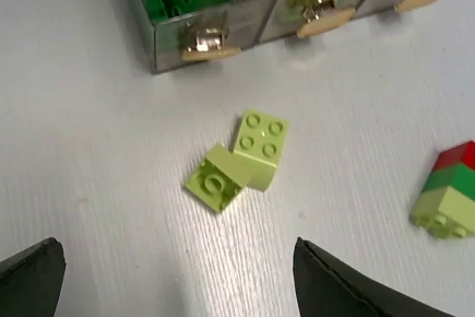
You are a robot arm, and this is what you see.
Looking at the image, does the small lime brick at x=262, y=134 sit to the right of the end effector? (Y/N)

Y

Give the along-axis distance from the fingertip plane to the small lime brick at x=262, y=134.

5.4 inches

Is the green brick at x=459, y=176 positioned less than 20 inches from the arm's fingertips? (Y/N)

Y

